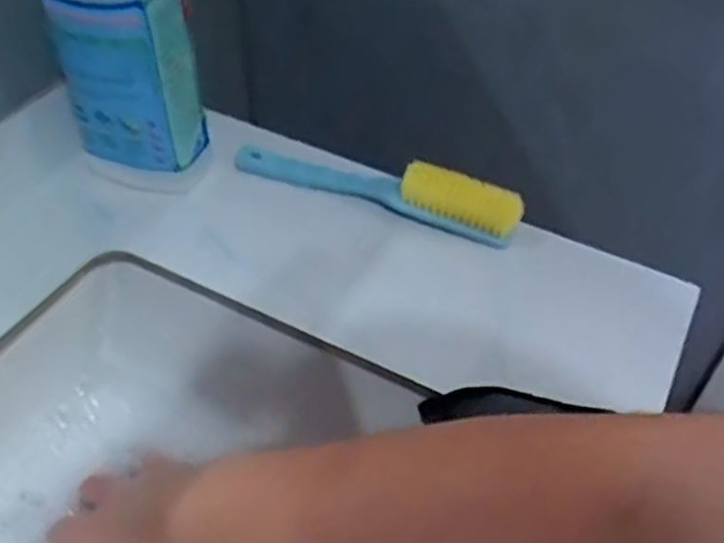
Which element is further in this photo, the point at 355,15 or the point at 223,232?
the point at 355,15

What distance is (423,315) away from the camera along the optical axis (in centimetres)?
51.3

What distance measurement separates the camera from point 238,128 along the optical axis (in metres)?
0.63

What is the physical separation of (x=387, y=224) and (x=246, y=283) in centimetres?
11.5

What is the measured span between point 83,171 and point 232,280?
0.492ft

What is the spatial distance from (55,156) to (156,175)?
7.2 centimetres

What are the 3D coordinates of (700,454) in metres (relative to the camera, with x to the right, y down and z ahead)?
(0.133, 0.072, 0.290)

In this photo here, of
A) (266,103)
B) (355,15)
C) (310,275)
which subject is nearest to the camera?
(310,275)

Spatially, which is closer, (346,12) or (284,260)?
(284,260)

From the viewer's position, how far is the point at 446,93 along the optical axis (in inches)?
27.19

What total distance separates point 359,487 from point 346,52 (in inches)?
18.49

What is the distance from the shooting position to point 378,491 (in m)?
0.33

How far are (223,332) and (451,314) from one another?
159 millimetres

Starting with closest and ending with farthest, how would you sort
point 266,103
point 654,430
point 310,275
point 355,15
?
point 654,430
point 310,275
point 355,15
point 266,103

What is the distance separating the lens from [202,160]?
1.951 ft

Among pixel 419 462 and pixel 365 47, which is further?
pixel 365 47

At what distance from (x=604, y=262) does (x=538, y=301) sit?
2.42 inches

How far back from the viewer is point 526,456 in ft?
1.04

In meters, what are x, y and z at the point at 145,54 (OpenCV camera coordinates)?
(-0.145, -0.145, 0.497)

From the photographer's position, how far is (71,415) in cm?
52.8

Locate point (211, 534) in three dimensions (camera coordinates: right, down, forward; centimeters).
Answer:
(-7.7, 13.4, 37.9)

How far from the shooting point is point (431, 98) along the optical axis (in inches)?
27.47

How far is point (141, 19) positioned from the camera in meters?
0.48
